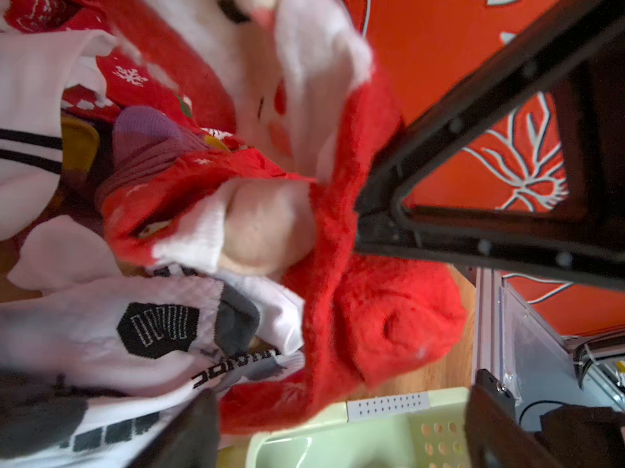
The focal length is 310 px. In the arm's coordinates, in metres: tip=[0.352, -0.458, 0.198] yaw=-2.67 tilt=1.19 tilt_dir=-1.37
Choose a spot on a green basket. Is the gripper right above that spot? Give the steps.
Green basket: pixel (365, 437)
Spot straight below the gripper: (339, 401)
Gap right in the image ≈ 0.140 m
Gap up in the image ≈ 0.007 m (measured parallel to the ground, though from here the point appears below the landing spot)
Image right, in the arm's axes = (cos(yaw), sin(yaw)) = (cos(-2.67), sin(-2.67)) = (-0.891, -0.454)
Image up, in the arm's axes = (-sin(yaw), cos(yaw)) = (0.454, -0.891)
Move = gap right × image right + gap up × image up = 0.140 × (-0.891, -0.454) + 0.007 × (0.454, -0.891) = (-0.122, -0.070) m
New position = tip + move = (0.352, -0.458) + (-0.122, -0.070) = (0.230, -0.528) m
Distance to move = √((-0.122)² + (-0.070)²) = 0.141 m
Lined up (within 0.02 m)? 0.141 ≥ 0.02, so no
